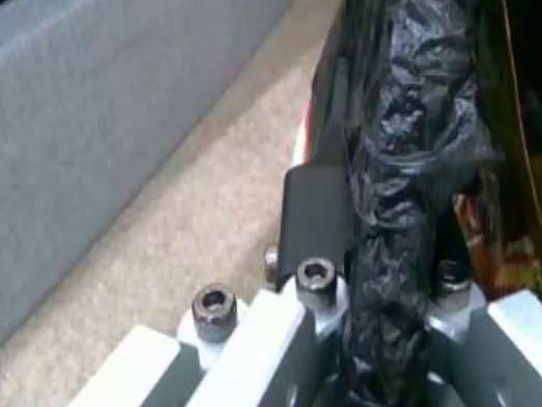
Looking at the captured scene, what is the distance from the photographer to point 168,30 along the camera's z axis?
507mm

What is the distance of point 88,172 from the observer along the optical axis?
461 mm

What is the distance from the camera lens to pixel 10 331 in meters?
0.436

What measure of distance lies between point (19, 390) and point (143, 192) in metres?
0.179

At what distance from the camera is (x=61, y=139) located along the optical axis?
16.84 inches

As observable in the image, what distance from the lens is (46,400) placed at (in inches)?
15.77

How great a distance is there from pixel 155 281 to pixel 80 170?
3.86 inches

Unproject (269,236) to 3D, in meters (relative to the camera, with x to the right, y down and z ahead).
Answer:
(0.000, 0.022, 0.484)

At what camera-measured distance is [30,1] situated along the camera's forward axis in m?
0.390

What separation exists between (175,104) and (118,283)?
0.159 meters

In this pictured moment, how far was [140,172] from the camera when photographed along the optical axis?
1.709ft

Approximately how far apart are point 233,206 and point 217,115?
0.125 m

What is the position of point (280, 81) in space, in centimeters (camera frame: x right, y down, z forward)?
(1.3, -11.8, 63.9)

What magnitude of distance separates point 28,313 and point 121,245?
8.6cm

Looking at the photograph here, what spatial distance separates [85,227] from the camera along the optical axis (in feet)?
1.555

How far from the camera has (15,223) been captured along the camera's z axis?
0.411 m

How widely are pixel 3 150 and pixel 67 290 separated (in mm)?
116

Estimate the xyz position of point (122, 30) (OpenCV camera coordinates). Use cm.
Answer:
(-13.2, -11.7, 45.4)
